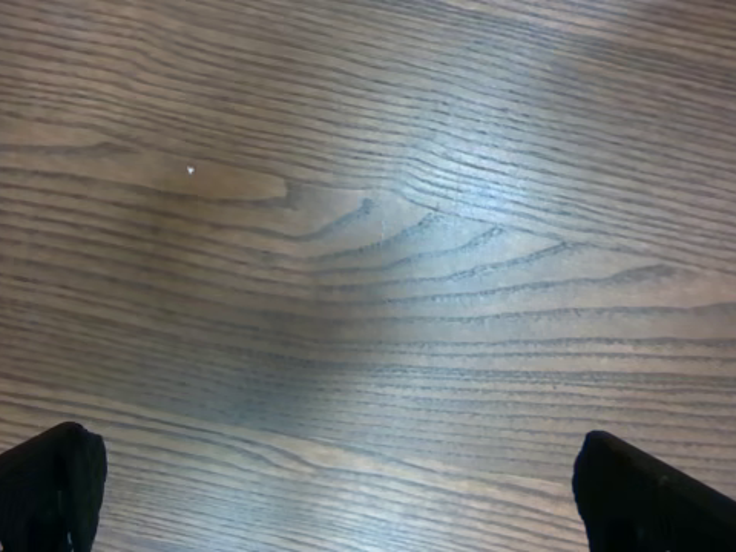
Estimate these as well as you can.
* **the point at (609,206) distance to camera:** 24.0 cm
* **depth of the point at (604,278):** 24.5 cm
* **the point at (160,335) camera depth:** 23.4 cm
